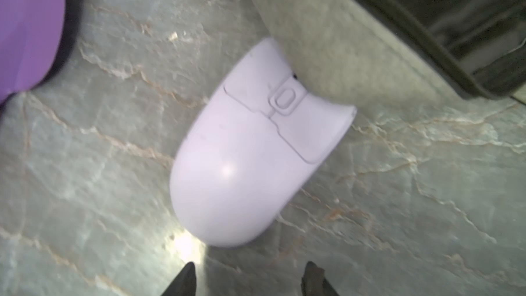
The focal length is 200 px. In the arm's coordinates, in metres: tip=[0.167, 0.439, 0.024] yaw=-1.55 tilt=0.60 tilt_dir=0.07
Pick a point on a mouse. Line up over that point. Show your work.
Mouse: pixel (265, 132)
Where the gripper would land: (247, 268)
Gap right in the image ~ 0.007 m
Gap up in the image ~ 0.063 m
Image right, in the arm's axes = (cos(yaw), sin(yaw)) = (cos(-1.55), sin(-1.55)) = (0.021, -1.000)
Image up, in the arm's axes = (-sin(yaw), cos(yaw)) = (1.000, 0.021)
Move = gap right * image right + gap up * image up = 0.007 * (0.021, -1.000) + 0.063 * (1.000, 0.021) = (0.063, -0.006) m
Goal = tip + move = (0.167, 0.439) + (0.063, -0.006) = (0.230, 0.433) m
Length of the move = sqrt(0.063**2 + (-0.006)**2) = 0.063 m
Already lined up (within 0.02 m)? 0.063 >= 0.02, so no
